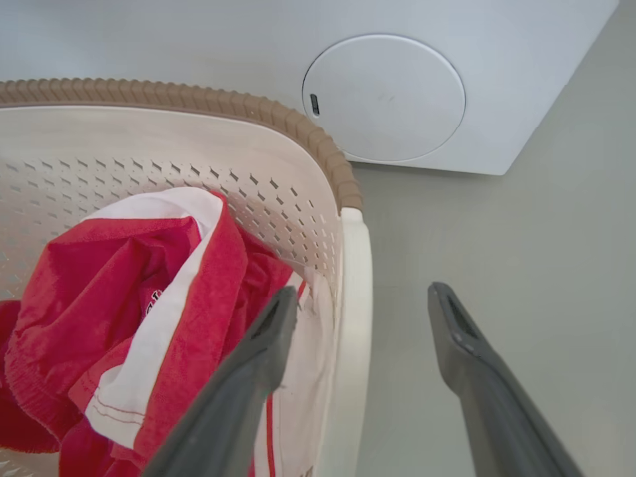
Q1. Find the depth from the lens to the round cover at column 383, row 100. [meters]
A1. approx. 0.247 meters

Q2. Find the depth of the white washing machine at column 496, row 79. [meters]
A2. approx. 0.211 meters

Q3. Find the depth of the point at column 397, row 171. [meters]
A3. approx. 0.318 meters

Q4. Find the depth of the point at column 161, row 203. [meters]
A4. approx. 0.231 meters

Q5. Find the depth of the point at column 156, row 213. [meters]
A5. approx. 0.232 meters

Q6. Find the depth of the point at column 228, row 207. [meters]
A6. approx. 0.234 meters

